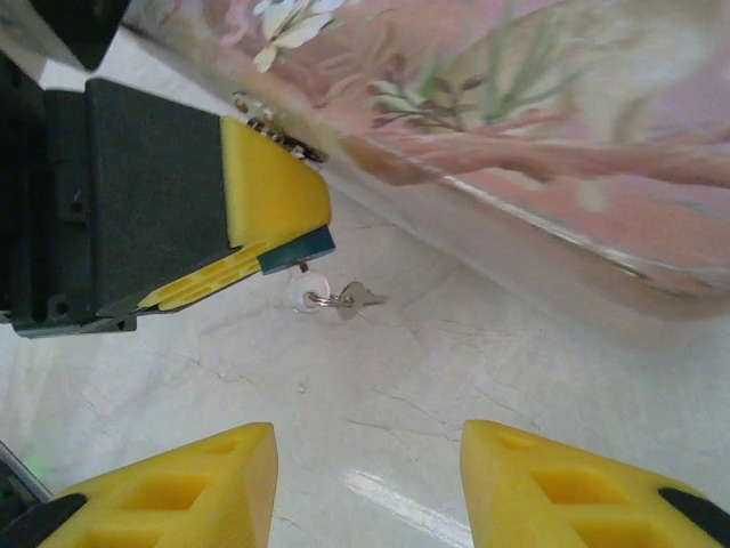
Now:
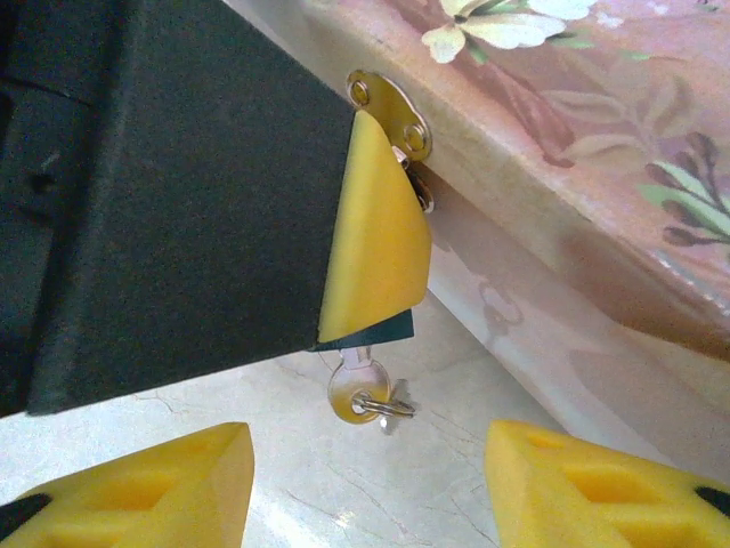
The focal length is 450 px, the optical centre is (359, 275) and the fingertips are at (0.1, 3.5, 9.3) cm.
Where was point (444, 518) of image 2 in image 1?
[471, 403]
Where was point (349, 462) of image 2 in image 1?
[388, 381]
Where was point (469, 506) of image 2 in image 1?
[488, 386]
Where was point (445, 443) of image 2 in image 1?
[457, 342]
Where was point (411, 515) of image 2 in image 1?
[445, 409]
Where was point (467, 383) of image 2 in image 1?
[460, 288]
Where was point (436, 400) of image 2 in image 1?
[441, 308]
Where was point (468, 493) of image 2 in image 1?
[485, 376]
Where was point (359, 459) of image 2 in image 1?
[395, 375]
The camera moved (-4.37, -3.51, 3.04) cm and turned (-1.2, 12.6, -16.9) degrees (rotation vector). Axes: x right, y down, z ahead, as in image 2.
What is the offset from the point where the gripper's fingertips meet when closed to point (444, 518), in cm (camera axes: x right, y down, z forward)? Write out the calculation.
Same point in image 1: (471, 403)
Lens distortion: small
With the camera's turn undone = (471, 403) rotated by (1.2, -12.6, 16.9) degrees = (332, 402)
Disparity in y = 402 - 518 = -116 px
Pixels from centre = 402 - 275 = 127 px
Depth = (focal length · move down - pixels from centre · move ahead) / disparity = (450 · (-3.51) - 127 · 3.04) / (-116) = (-1579.5 - 386.08) / (-116) = -1965.58 / (-116) = 16.9 cm
Right of the camera = (x - centre x) · depth / focal length = (444 - 359) · 16.9 / 450 = 3.2 cm
Down from the camera = (y - centre y) · depth / focal length = (518 - 275) · 16.9 / 450 = 9.1 cm
Offset = (right, down, depth) - fingertips = (3.2, 9.1, 16.9) - (0.1, 3.5, 9.3) = (3.1, 5.6, 7.6) cm
If I closed now, would that point be between the fingertips? no
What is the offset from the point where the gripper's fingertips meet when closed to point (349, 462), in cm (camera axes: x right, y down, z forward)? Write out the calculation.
Same point in image 1: (388, 381)
Lens distortion: small
With the camera's turn undone = (388, 381) rotated by (1.2, -12.6, 16.9) degrees = (259, 362)
Disparity in y = 362 - 462 = -100 px
Pixels from centre = 362 - 275 = 87 px
Depth = (focal length · move down - pixels from centre · move ahead) / disparity = (450 · (-3.51) - 87 · 3.04) / (-100) = (-1579.5 - 264.48) / (-100) = -1843.98 / (-100) = 18.4 cm
Right of the camera = (x - centre x) · depth / focal length = (349 - 359) · 18.4 / 450 = -0.4 cm
Down from the camera = (y - centre y) · depth / focal length = (462 - 275) · 18.4 / 450 = 7.6 cm
Offset = (right, down, depth) - fingertips = (-0.4, 7.6, 18.4) - (0.1, 3.5, 9.3) = (-0.5, 4.1, 9.1) cm
If I closed now, would that point be between the fingertips? no
